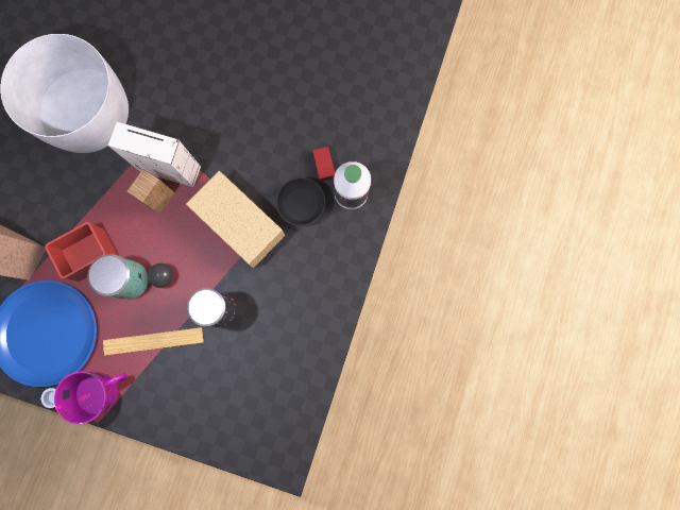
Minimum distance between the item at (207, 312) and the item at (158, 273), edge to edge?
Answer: 70 mm.
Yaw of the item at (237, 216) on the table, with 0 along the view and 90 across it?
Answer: 48°.
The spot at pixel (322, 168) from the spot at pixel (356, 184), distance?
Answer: 134 mm.
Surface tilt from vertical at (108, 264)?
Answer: 90°.
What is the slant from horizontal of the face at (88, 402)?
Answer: 0°.
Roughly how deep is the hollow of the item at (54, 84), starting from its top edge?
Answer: 122 mm.
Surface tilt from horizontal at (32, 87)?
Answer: 84°.
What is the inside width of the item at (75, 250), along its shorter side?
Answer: 67 mm.
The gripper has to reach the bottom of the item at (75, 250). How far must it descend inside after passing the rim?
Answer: 61 mm.
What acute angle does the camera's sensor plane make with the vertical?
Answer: 82°.
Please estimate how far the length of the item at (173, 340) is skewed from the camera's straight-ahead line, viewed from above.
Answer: 81°.
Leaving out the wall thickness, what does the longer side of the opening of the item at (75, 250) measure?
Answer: 85 mm.
